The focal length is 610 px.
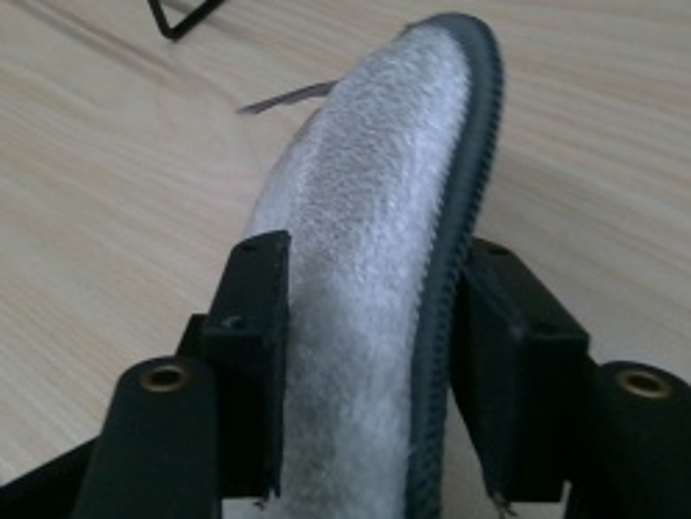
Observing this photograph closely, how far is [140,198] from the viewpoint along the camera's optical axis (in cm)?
19.6

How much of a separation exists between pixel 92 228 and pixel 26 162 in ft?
0.14

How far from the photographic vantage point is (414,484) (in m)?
0.08

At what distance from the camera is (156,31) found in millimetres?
237

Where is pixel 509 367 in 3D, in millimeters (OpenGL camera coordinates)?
(20, -13, -75)

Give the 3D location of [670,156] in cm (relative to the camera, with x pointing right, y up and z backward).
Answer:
(9.9, 3.2, -18.9)

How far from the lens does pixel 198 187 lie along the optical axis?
0.644 ft

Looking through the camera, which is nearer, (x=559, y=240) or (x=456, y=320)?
(x=456, y=320)

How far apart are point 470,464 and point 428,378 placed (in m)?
0.07

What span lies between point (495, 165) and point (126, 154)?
125 millimetres

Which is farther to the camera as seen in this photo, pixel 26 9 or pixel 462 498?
pixel 26 9

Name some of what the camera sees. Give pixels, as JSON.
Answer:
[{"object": "grey-edged white insole", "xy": [373, 248]}]

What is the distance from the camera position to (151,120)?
21.3cm

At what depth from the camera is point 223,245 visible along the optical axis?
18.5 cm

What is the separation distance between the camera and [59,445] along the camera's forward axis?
6.20 inches

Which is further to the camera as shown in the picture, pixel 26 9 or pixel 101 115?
pixel 26 9

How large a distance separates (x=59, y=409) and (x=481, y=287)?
5.10 inches

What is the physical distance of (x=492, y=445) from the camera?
80 mm
